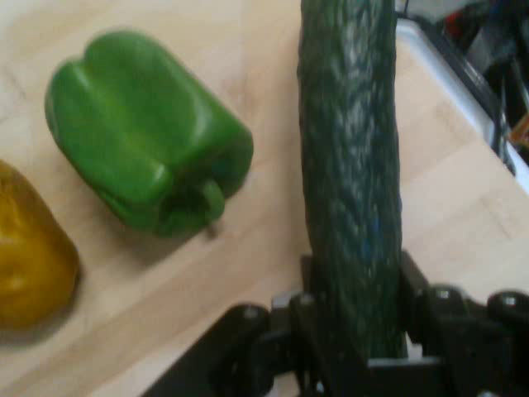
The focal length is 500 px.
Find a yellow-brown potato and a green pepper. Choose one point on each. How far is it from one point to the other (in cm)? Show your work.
Yellow-brown potato: pixel (29, 257), depth ≈ 20.5 cm
Green pepper: pixel (145, 136), depth ≈ 18.8 cm
Difference in the image plane ≈ 6.9 cm
Depth difference = 20.5 - 18.8 = 1.7 cm
Straight-line distance = √(difference in the image plane² + depth difference²) = √(6.9² + 1.7²) = 7.1 cm
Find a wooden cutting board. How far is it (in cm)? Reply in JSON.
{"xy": [257, 257], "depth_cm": 24.1}
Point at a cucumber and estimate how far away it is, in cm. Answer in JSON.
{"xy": [349, 165], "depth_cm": 15.8}
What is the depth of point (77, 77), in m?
0.200
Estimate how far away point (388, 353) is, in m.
0.160
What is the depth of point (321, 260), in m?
0.163
